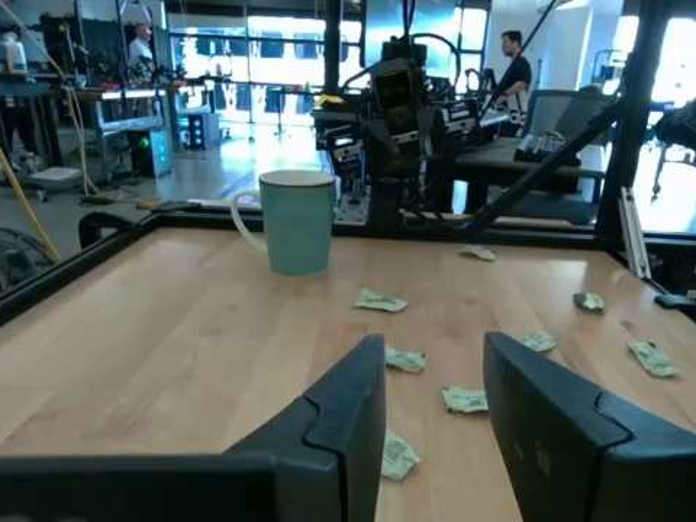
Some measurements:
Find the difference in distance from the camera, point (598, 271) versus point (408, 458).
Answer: 33 centimeters
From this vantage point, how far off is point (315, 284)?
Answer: 58 centimeters
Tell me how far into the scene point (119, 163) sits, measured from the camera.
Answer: 491 centimeters
